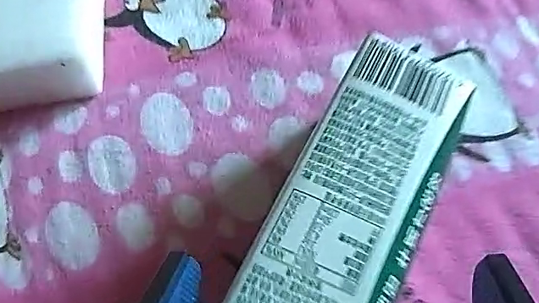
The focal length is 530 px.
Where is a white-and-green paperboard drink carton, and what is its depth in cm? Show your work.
Position in the image: (343, 253)
Edges: (258, 233), (394, 301)
Size in pixels = √((394 − 258)² + (301 − 233)²) = 152 px
True size ≈ 3.5 cm
Depth = focal length × true size / size in pixels = 530 × 3.5 / 152 = 12.2 cm
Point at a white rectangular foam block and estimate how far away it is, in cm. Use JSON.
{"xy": [30, 3], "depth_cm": 15.9}
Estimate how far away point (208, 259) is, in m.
0.163
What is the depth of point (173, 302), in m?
0.102
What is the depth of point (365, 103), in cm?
13.5
